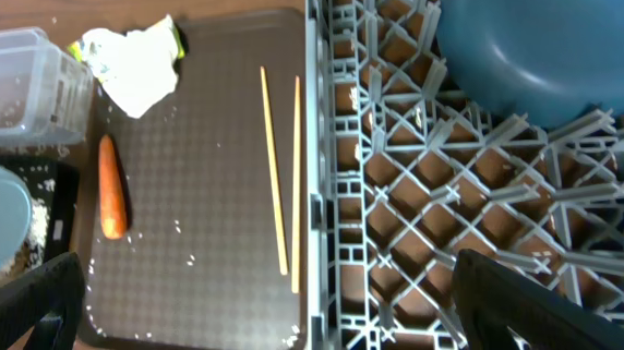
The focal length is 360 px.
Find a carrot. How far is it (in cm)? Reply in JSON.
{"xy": [112, 203], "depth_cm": 43.0}
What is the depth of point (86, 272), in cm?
44.4
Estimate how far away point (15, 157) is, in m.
0.491
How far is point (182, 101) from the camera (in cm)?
45.5
